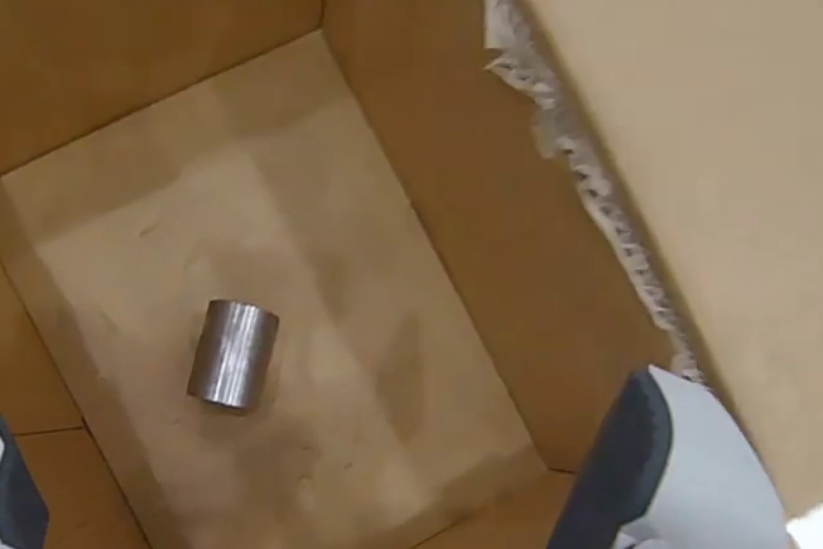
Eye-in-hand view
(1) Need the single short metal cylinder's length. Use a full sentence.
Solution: Tip to tip, the single short metal cylinder measures about 2.1 inches.
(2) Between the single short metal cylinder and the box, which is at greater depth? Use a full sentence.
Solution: Of the two, the single short metal cylinder and the box, the farther is the single short metal cylinder.
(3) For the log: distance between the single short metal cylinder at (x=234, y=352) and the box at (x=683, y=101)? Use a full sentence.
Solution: A string stretched from the single short metal cylinder to the box would measure 8.3 inches.
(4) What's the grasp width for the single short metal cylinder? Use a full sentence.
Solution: From the image, the width of the single short metal cylinder is estimated at 1.5 inches.
